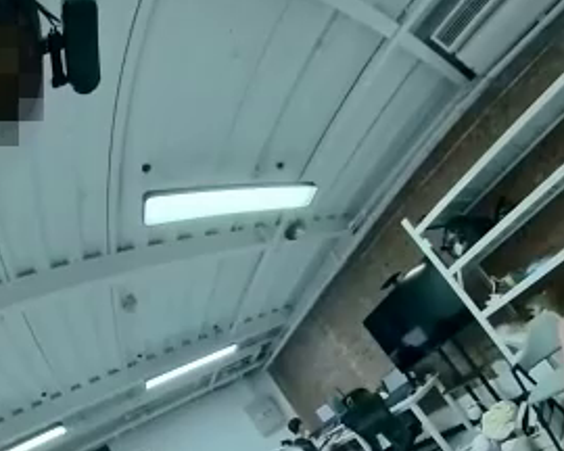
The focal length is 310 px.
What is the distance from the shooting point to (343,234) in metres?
3.596

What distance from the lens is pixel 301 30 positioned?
1754mm

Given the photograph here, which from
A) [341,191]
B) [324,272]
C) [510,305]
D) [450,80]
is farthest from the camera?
[324,272]

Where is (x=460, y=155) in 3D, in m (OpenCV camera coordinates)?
(1.451, -0.673, 2.440)

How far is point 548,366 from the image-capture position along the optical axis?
163.5 cm

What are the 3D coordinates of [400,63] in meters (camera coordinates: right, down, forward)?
(0.763, -1.232, 2.203)

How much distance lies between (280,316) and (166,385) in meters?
1.834

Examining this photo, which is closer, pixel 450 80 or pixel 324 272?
pixel 450 80

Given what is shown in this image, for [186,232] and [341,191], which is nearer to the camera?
[186,232]

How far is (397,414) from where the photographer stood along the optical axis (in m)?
2.532

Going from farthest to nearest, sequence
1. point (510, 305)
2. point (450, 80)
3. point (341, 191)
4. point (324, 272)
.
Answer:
1. point (324, 272)
2. point (341, 191)
3. point (450, 80)
4. point (510, 305)

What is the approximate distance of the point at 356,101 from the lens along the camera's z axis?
85.10 inches

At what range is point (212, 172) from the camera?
7.463 ft

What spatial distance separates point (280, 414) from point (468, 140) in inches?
188.36

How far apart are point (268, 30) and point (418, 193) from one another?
1.897 m

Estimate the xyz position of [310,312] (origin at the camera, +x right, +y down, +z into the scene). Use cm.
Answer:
(35.7, 121.1, 444.1)

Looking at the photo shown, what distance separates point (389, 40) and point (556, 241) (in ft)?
6.073

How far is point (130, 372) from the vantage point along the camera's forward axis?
3.454 metres

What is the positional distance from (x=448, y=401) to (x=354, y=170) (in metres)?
2.547

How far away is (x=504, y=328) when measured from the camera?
1.703m

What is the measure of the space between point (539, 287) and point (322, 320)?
3006mm

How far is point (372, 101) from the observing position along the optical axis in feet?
7.912

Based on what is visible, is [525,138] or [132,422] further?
[132,422]
